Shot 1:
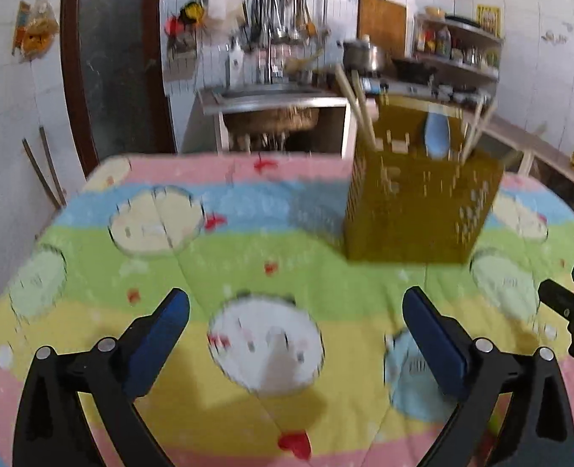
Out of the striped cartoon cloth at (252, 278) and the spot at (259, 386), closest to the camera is the spot at (259, 386).
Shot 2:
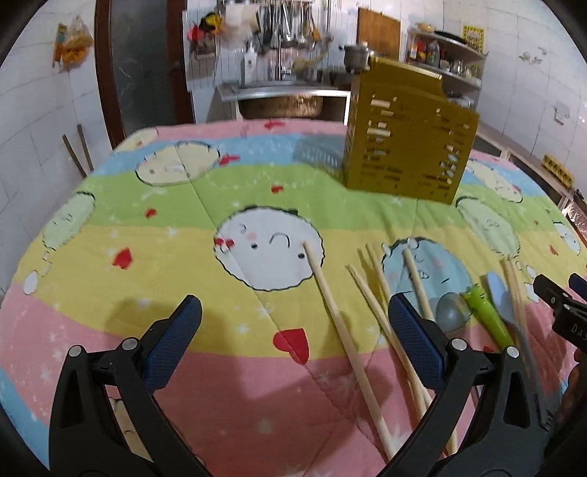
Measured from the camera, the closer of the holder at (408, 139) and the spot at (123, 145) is the holder at (408, 139).
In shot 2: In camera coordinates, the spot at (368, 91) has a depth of 0.18 m.
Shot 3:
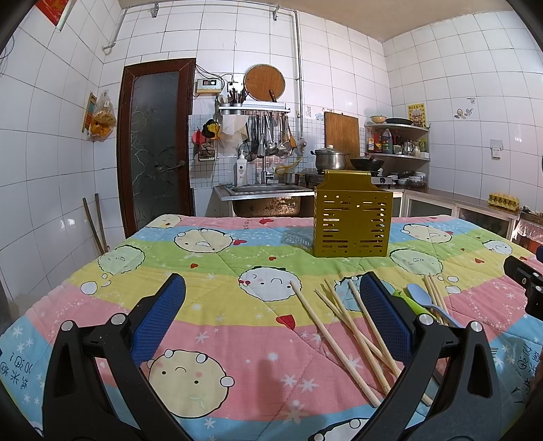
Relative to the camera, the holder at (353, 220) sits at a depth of 0.37 m.
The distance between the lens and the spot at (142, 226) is 1.55 m.
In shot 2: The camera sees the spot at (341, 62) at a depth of 1.25 m.
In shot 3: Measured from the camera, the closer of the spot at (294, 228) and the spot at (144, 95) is the spot at (294, 228).
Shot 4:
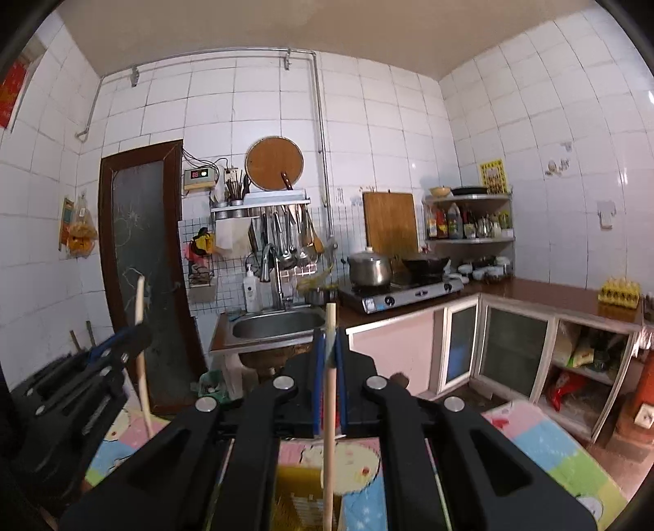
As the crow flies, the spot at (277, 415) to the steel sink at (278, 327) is 1.17 m.
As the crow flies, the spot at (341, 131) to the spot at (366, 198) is 0.52 m.
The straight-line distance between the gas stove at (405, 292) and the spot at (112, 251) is 1.82 m.
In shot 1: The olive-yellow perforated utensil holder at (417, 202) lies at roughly 0.22 m from the camera.
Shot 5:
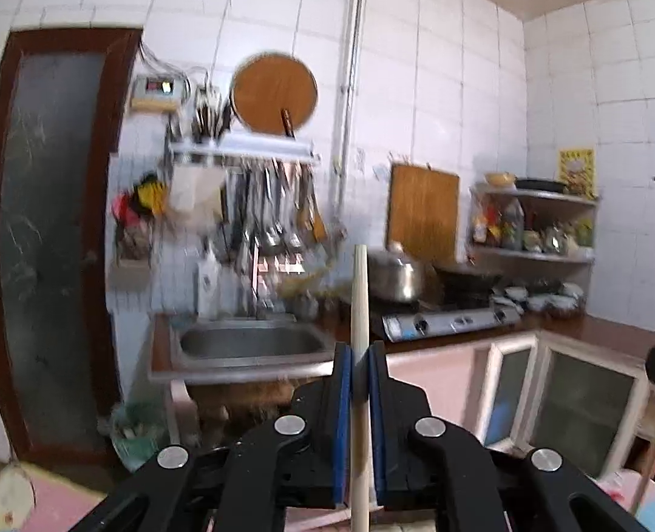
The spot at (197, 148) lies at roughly 1.25 m from the camera.
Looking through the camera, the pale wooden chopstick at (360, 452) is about 0.10 m away.
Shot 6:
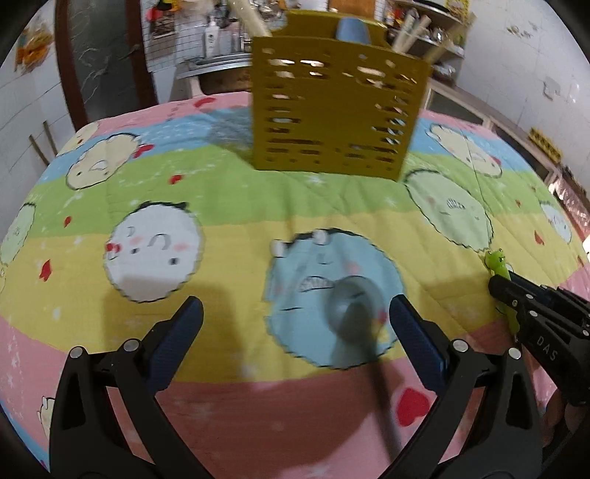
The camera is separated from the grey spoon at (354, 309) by 0.13 m.
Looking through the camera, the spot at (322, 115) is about 0.17 m away.
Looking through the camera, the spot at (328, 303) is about 0.13 m away.
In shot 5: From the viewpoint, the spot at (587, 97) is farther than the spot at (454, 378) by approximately 0.31 m.
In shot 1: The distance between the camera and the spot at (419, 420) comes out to 0.14 m.
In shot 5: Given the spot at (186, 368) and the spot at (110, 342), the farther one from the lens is the spot at (110, 342).
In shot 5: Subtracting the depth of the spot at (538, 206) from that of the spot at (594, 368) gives -0.63 m.
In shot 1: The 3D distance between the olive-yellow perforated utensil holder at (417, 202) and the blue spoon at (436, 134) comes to 0.09 m.
